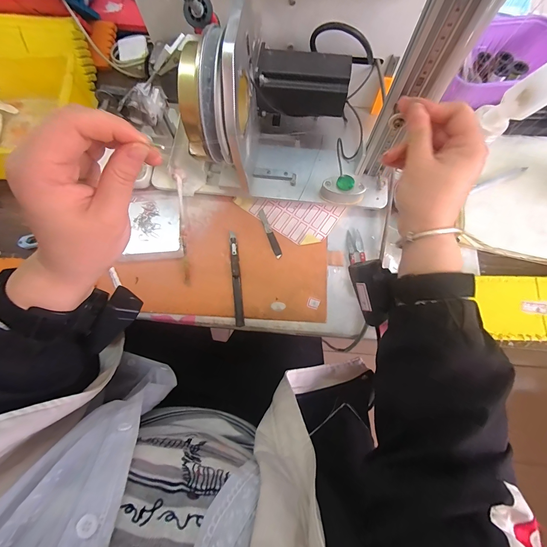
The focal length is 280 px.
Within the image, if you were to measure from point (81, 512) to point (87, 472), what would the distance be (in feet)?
0.112

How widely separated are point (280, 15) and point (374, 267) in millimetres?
319

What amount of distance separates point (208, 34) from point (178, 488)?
15.30 inches

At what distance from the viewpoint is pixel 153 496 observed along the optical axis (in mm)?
223

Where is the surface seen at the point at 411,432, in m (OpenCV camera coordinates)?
(0.112, 0.129, 0.230)

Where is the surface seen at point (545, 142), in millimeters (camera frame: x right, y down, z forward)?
(414, -199, 429)

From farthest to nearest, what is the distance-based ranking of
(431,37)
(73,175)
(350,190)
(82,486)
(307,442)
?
1. (350,190)
2. (307,442)
3. (431,37)
4. (82,486)
5. (73,175)

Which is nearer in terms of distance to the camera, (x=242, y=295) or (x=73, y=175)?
(x=73, y=175)

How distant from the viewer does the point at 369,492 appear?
0.231m

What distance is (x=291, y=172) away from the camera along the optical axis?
417mm

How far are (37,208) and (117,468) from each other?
20.4cm

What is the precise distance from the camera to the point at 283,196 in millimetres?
415

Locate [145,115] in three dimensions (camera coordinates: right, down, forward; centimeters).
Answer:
(-15.1, -18.6, 33.3)

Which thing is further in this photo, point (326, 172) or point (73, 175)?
point (326, 172)

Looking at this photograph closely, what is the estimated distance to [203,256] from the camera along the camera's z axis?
0.405 m

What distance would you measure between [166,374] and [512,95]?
0.543 meters

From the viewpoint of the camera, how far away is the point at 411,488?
0.210m

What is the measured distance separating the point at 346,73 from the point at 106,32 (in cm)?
44.5

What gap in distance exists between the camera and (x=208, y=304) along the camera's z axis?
1.277 ft

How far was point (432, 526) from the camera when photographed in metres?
0.191

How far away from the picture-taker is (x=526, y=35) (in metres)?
0.445

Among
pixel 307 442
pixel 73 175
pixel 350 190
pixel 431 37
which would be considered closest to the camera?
pixel 73 175

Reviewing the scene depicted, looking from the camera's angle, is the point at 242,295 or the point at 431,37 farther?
the point at 242,295
